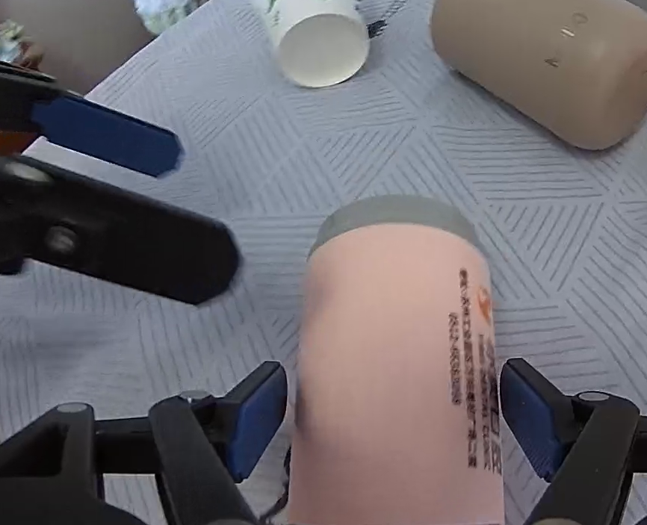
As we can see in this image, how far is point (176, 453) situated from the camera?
3.17 inches

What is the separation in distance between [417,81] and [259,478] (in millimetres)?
226

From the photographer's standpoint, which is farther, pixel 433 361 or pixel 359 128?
pixel 359 128

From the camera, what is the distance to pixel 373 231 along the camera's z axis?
15.2 centimetres

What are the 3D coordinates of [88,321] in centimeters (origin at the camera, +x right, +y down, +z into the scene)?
(-11.0, 2.8, 24.3)

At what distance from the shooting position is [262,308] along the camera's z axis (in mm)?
231

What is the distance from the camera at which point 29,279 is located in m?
0.267

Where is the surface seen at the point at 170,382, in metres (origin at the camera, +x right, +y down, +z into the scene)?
(-0.063, 0.048, 0.217)

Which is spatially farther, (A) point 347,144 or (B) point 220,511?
(A) point 347,144

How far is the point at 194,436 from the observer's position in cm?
8.7

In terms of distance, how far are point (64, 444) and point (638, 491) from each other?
165 millimetres

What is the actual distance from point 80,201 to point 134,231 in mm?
13

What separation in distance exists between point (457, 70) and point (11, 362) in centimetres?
27.6

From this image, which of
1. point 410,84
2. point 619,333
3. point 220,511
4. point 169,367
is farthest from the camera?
point 410,84

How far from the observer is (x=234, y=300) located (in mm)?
236

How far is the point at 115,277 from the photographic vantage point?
0.339ft

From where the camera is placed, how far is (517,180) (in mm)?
247
